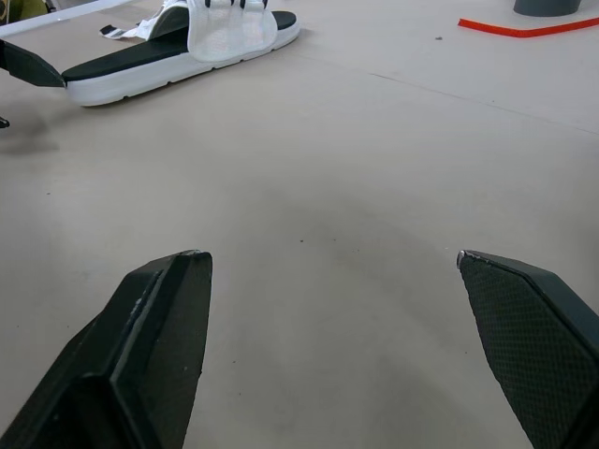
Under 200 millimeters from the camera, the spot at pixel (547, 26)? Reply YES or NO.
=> NO
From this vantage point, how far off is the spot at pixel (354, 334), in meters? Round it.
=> about 0.14 meters
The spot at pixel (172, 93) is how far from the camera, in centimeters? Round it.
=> about 34 centimeters
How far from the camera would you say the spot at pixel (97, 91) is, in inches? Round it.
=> about 12 inches
